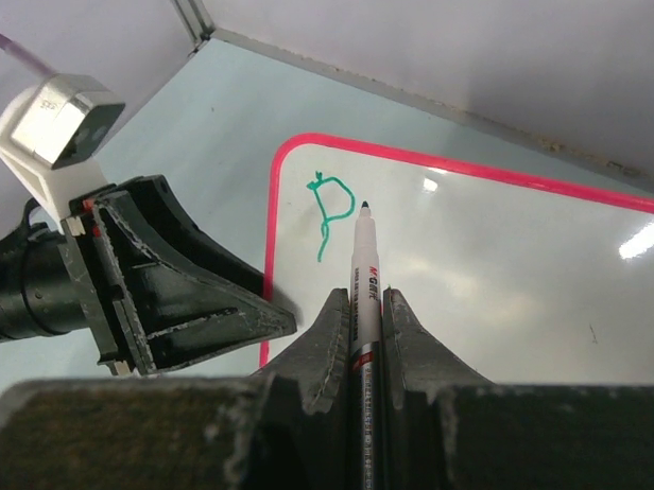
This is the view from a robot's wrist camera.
Operator: The spot at (x=251, y=357) closer than 26 centimetres to the lens?
[1] No [2] Yes
Robot: 1
Operator: The spot at (x=298, y=170) closer than 60 centimetres to the lens?
[1] No [2] Yes
Robot: 2
Operator: The spot at (x=619, y=114) closer than 20 centimetres to the lens?
[1] No [2] Yes
Robot: 1
Operator: The spot at (x=7, y=37) closer than 28 centimetres to the lens?
[1] No [2] Yes
Robot: 1
Operator: The spot at (x=391, y=313) closer than 8.1 centimetres to the lens?
[1] No [2] Yes
Robot: 1
Operator: The spot at (x=45, y=104) closer than 40 centimetres to the lens?
[1] Yes [2] No
Robot: 1
Operator: Report the point-to-point distance between the spot at (x=391, y=313) and the spot at (x=45, y=104).
[1] 21 centimetres [2] 11 centimetres [3] 40 centimetres [4] 6 centimetres
Robot: 1
Operator: How far is the spot at (x=505, y=207) away from the spot at (x=619, y=114)?
[1] 9 centimetres [2] 17 centimetres [3] 31 centimetres [4] 5 centimetres
Robot: 3
